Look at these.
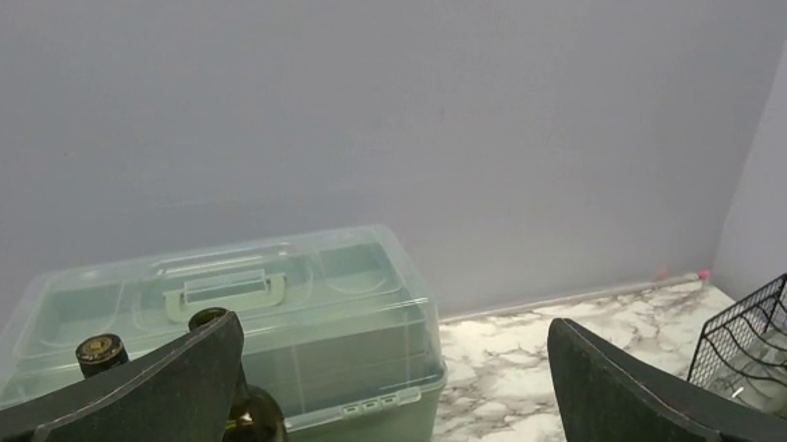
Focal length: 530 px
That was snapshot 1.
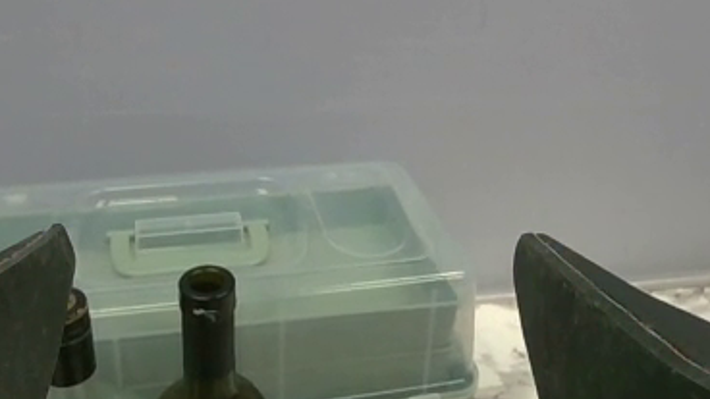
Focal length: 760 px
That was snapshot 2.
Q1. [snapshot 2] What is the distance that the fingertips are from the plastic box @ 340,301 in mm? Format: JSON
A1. {"value_mm": 386}

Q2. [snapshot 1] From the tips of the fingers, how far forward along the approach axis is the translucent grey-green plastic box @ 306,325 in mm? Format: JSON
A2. {"value_mm": 193}

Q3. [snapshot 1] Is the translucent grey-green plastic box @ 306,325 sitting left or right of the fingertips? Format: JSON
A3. {"value": "left"}

